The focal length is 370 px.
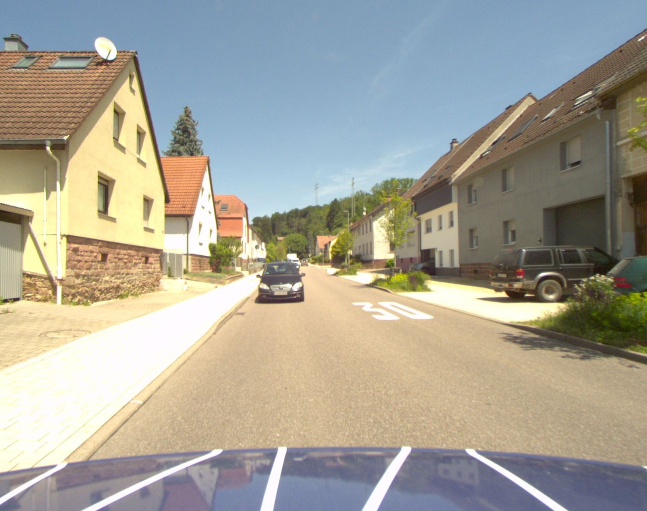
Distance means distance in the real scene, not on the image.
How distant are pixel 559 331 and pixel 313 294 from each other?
1190cm

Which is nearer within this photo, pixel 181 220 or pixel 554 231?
pixel 554 231

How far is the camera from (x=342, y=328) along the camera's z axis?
9.02 m

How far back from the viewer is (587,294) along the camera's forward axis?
301 inches

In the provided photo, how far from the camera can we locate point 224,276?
22.1 meters

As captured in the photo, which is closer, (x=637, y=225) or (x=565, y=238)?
(x=637, y=225)

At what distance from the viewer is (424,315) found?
1121 cm

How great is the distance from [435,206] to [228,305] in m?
20.9

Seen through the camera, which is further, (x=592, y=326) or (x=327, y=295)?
(x=327, y=295)

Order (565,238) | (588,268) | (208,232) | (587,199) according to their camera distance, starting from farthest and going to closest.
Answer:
(208,232) > (565,238) > (587,199) > (588,268)

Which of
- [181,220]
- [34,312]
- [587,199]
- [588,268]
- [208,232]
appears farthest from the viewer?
[208,232]

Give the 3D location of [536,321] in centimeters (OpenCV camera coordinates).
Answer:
(522, 166, 980)

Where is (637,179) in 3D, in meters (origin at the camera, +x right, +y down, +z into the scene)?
(10.62, -2.58, 14.00)

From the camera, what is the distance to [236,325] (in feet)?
31.8

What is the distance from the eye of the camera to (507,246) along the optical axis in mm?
21044

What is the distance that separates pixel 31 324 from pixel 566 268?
1472 centimetres

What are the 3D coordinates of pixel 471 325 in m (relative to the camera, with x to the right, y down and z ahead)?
(3.57, 1.74, 9.50)

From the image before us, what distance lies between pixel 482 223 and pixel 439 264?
686cm

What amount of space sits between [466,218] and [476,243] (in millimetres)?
1718

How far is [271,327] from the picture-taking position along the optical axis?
944 centimetres

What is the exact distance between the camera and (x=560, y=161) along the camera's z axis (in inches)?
671

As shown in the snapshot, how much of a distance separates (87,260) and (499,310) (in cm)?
1268

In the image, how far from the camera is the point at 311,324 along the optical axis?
9.72m
